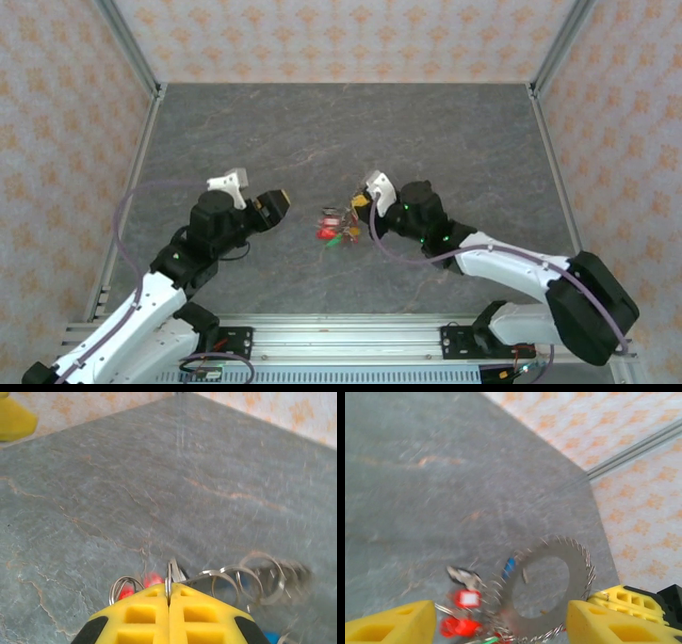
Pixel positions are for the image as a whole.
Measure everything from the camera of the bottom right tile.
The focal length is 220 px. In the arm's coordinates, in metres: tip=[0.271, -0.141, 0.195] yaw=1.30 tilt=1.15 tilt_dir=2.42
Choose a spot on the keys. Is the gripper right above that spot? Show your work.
Keys: pixel (467, 598)
Where the gripper would land: (367, 635)
Gap right in the image ≈ 0.104 m
Gap up in the image ≈ 0.048 m
Image right, in the arm's axes = (cos(yaw), sin(yaw)) = (cos(1.30), sin(1.30)) = (0.267, 0.964)
Image up, in the arm's axes = (-sin(yaw), cos(yaw)) = (-0.964, 0.267)
Move = gap right × image right + gap up × image up = 0.104 × (0.267, 0.964) + 0.048 × (-0.964, 0.267) = (-0.019, 0.113) m
Target = tip + move = (0.271, -0.141) + (-0.019, 0.113) = (0.252, -0.028) m
Length of the move = √((-0.019)² + 0.113²) = 0.115 m
Lined up (within 0.02 m)? 0.115 ≥ 0.02, so no
